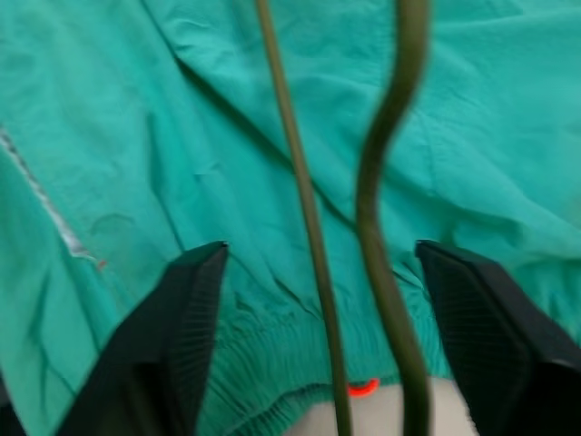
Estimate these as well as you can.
Which is farther away in this picture, the spot at (x=441, y=134) or the spot at (x=104, y=301)?
=> spot at (x=441, y=134)
Give an estimate of the distance between the spot at (x=194, y=305) and the spot at (x=192, y=218). (Unit: m) Digits only.
=> 0.072
Between the spot at (x=194, y=305) and the spot at (x=192, y=218), what's closest to the camera?
=> spot at (x=194, y=305)
Estimate the true distance between the spot at (x=461, y=196) and the spot at (x=104, y=301). (Unit: m) Digits only.
=> 0.144
